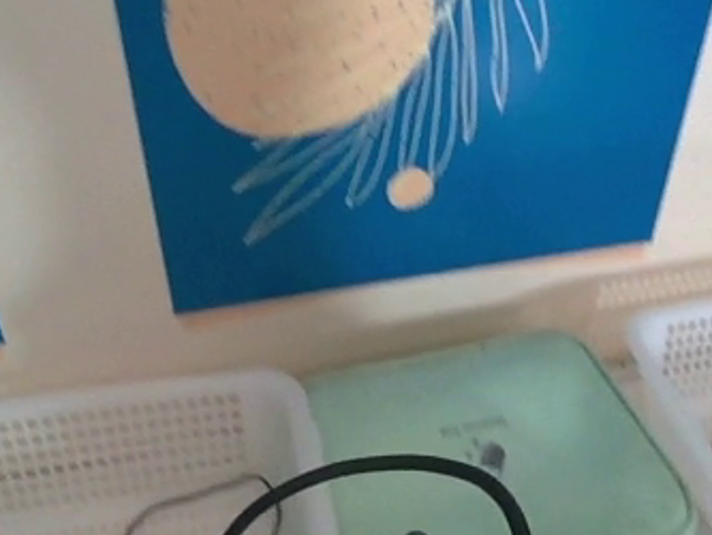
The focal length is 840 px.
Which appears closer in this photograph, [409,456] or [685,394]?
[409,456]

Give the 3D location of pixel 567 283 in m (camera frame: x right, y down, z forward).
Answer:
(0.190, 0.014, 0.742)

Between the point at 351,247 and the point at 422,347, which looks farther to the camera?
the point at 422,347

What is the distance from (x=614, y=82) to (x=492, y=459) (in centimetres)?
29.5

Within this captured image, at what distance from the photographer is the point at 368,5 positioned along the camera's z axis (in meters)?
0.549

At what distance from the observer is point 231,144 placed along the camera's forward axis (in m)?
0.587

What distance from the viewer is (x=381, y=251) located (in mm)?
672

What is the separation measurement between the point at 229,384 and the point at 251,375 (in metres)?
0.017

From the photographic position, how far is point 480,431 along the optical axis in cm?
61.5

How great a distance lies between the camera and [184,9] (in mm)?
526

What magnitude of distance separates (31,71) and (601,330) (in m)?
0.536

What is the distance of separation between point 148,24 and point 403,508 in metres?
0.350

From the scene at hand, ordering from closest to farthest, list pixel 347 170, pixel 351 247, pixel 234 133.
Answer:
pixel 234 133, pixel 347 170, pixel 351 247

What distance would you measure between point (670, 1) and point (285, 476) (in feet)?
1.465

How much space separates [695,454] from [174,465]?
394 millimetres

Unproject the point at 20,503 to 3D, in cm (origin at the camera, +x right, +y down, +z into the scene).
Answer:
(-25.8, 18.2, 65.5)

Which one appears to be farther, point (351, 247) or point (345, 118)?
point (351, 247)

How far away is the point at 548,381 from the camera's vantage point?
651mm

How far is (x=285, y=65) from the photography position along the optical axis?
0.562m

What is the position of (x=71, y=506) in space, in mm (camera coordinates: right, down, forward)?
(-221, 186, 661)

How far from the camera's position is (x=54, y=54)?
524 mm

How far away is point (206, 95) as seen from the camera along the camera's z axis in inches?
22.11

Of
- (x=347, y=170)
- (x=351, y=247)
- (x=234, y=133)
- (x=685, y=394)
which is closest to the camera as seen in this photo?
(x=234, y=133)
